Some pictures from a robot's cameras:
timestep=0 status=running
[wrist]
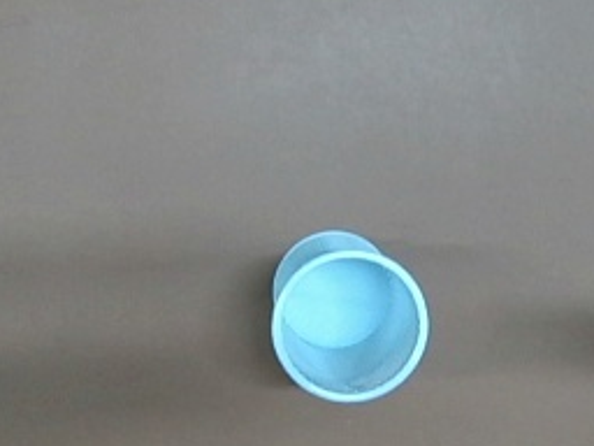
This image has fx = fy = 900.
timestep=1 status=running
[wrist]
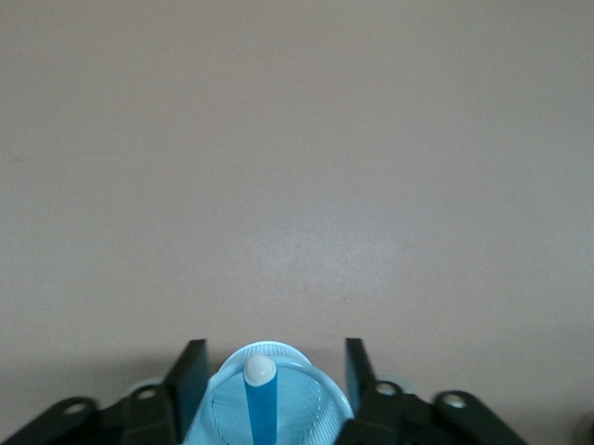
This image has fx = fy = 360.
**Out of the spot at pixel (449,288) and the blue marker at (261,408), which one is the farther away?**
the spot at pixel (449,288)

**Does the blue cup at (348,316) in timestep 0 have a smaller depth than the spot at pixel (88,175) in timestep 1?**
no

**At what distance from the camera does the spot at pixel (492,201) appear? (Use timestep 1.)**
31 centimeters

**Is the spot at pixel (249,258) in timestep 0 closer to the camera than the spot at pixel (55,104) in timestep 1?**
no

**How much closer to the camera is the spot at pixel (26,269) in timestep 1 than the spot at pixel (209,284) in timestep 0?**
34 centimeters

